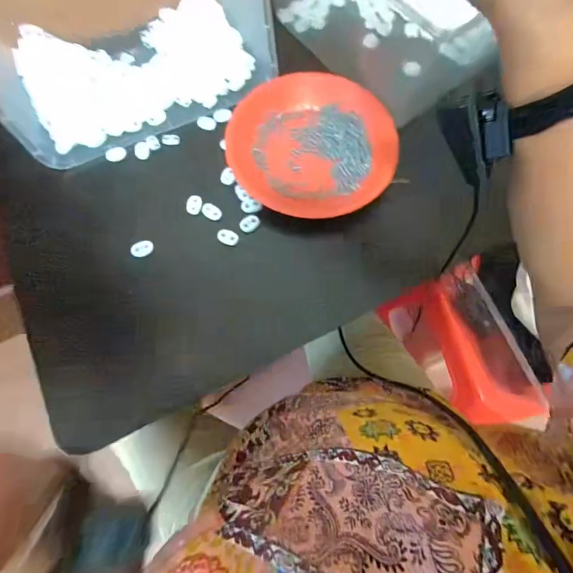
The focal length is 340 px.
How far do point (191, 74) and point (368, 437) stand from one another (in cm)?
46.1

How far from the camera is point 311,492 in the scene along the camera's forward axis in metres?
0.228

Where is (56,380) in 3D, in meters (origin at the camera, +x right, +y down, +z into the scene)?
(-0.237, 0.097, 0.367)

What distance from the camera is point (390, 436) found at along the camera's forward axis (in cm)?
23.7

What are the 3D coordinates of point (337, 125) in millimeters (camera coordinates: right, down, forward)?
(63, -198, 412)

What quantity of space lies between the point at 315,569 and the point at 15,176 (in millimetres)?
437

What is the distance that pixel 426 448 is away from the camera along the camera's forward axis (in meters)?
0.223

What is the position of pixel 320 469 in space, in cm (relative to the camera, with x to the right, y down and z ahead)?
(2.4, 12.6, 24.0)

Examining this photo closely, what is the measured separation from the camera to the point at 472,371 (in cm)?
63.0

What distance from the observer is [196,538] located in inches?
9.33

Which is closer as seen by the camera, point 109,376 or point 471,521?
point 471,521

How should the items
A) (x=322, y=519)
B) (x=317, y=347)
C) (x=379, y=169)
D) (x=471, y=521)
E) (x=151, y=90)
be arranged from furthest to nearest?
(x=317, y=347), (x=151, y=90), (x=379, y=169), (x=322, y=519), (x=471, y=521)

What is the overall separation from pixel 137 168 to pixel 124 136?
44 mm

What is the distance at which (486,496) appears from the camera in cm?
18.3

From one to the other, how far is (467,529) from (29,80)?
57.8 centimetres

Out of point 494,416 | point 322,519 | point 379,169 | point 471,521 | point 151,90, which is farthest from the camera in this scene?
point 494,416

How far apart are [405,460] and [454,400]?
51.8cm

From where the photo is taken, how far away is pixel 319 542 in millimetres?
201

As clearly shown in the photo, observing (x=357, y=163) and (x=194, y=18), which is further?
(x=194, y=18)

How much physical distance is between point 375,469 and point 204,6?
0.552 meters

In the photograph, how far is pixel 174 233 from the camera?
18.17 inches

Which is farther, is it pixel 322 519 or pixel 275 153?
pixel 275 153

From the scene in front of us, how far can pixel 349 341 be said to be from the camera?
1.762ft
